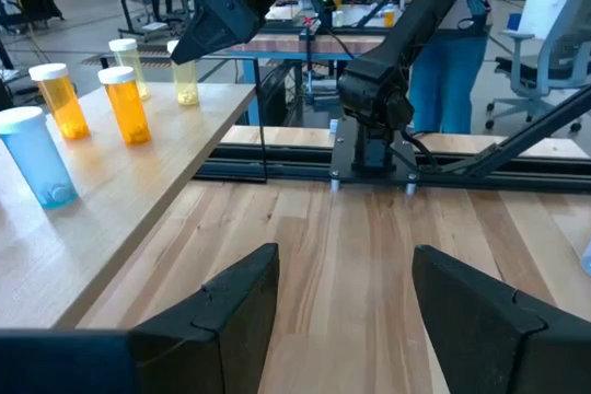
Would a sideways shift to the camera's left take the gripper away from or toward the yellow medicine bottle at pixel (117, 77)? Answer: Toward
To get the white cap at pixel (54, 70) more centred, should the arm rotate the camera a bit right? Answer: No
